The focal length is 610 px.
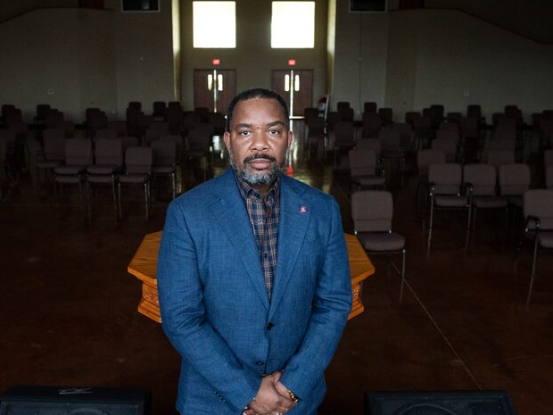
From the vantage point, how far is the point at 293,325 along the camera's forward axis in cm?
212

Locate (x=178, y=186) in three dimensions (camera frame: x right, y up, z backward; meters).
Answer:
(-1.65, 0.35, -10.23)

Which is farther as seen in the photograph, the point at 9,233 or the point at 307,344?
the point at 9,233

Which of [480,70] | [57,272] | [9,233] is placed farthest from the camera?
[480,70]

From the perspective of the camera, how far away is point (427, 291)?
19.1 ft

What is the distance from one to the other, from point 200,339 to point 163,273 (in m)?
0.25

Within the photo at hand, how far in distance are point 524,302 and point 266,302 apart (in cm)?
423

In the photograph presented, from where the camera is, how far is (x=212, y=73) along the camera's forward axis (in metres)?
20.7

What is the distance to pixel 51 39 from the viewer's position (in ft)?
57.2

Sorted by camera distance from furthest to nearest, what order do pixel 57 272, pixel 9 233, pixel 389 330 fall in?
pixel 9 233, pixel 57 272, pixel 389 330

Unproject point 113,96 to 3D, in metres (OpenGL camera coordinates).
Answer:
(-5.07, 3.44, -18.87)

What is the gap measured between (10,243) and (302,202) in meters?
5.84

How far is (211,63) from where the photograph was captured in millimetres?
20598

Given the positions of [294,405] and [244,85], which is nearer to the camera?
[294,405]

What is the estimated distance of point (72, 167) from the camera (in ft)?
29.9

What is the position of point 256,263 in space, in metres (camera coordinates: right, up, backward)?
(-0.07, -0.19, -2.00)

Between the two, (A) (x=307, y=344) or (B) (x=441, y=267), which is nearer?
(A) (x=307, y=344)

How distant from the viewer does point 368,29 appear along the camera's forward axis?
1907 cm

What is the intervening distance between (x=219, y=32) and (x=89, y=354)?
1744 centimetres

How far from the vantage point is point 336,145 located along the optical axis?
1196cm

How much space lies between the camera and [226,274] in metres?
2.01

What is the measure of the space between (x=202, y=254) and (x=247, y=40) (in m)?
19.3

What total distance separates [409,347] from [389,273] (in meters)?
1.67
